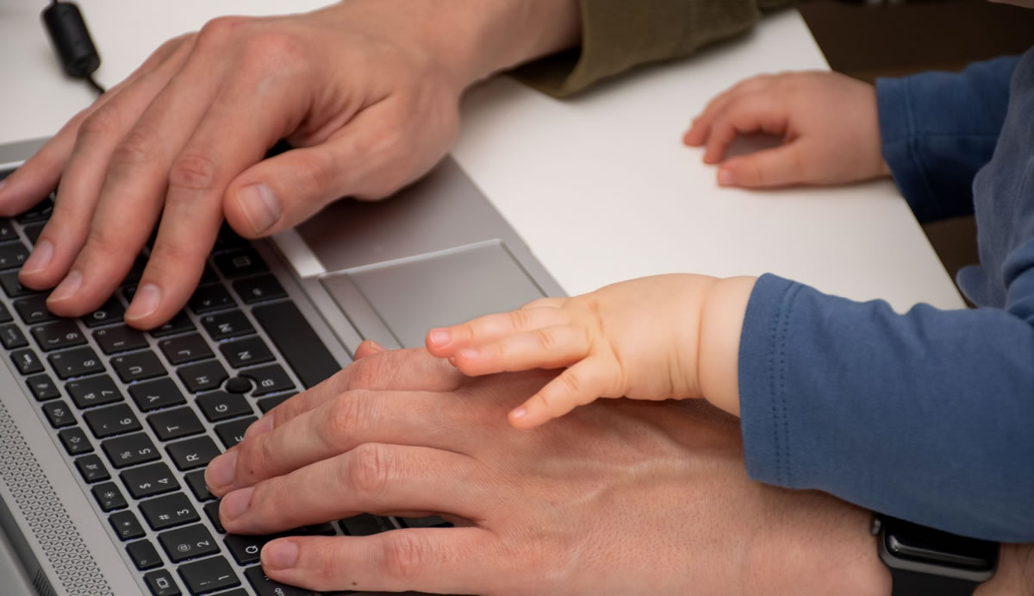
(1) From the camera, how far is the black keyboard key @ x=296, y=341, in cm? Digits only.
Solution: 56.5
